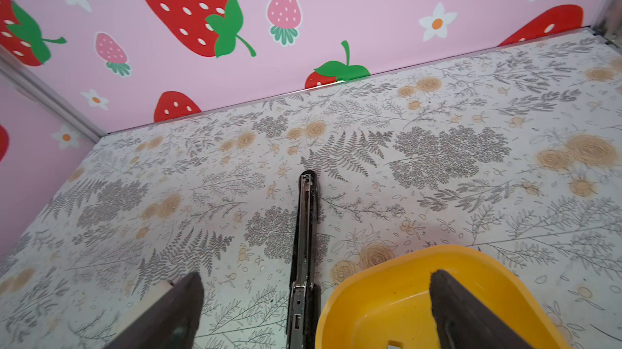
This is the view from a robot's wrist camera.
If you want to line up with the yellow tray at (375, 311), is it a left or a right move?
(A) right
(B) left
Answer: A
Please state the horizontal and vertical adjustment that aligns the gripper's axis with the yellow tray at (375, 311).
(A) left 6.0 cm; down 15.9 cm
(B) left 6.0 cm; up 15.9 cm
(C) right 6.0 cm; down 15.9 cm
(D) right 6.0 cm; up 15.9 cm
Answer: C
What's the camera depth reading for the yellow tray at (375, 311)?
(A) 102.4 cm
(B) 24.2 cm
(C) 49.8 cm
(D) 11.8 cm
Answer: B
